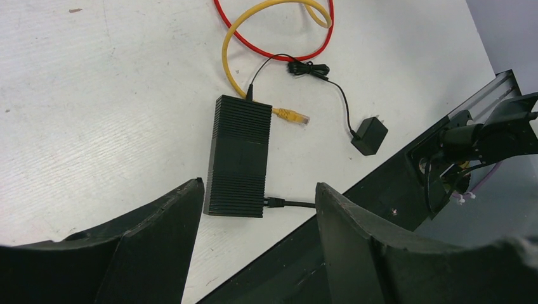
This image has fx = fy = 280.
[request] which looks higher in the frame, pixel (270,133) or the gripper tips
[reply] In the frame, pixel (270,133) appears higher than the gripper tips.
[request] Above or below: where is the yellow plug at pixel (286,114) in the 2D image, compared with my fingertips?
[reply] In the 2D image, the yellow plug at pixel (286,114) is above the fingertips.
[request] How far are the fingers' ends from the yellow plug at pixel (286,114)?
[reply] The yellow plug at pixel (286,114) is 23.5 cm away.
